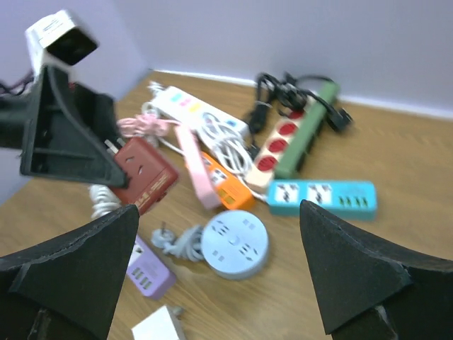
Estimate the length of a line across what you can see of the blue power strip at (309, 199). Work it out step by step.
Real size: about 15.2 cm
Edge pixels: (267, 198), (376, 201)
Apparent size = sqrt((376 - 267)^2 + (201 - 198)^2) = 109 px
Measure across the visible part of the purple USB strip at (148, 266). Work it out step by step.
Real size: about 4.9 cm
Edge pixels: (133, 281), (158, 257)
Apparent size = sqrt((158 - 133)^2 + (281 - 257)^2) = 35 px
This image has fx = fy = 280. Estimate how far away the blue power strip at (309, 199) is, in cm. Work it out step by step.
Distance = focal length * real size / apparent size = 280 * 15.2 / 109 = 39.0 cm
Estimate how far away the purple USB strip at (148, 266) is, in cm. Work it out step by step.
Distance = focal length * real size / apparent size = 280 * 4.9 / 35 = 39.2 cm
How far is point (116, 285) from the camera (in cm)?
12.2
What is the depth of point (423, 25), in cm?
42.5
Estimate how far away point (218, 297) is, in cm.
39.2
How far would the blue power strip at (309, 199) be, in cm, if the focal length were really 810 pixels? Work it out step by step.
Distance = focal length * real size / apparent size = 810 * 15.2 / 109 = 113.0 cm
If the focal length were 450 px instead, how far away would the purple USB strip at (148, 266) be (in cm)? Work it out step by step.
Distance = focal length * real size / apparent size = 450 * 4.9 / 35 = 63.0 cm
